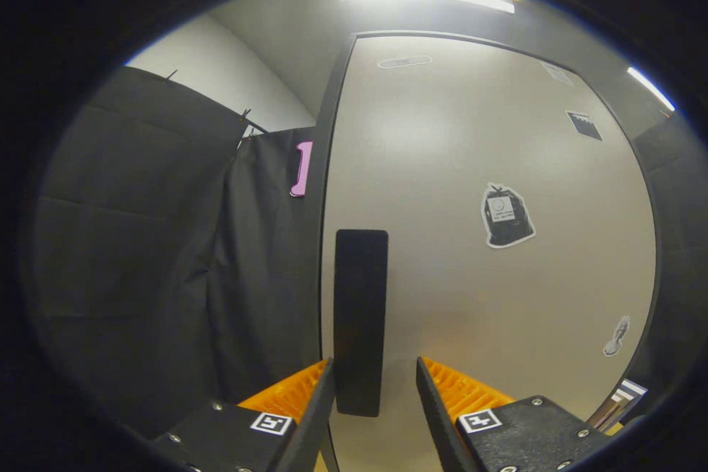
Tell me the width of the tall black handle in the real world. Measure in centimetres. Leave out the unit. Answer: 3.0
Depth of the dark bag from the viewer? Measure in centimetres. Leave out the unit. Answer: 15.1
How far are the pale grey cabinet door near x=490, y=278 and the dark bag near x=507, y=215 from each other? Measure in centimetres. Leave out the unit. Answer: 5.4
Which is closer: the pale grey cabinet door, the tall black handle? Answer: tall black handle
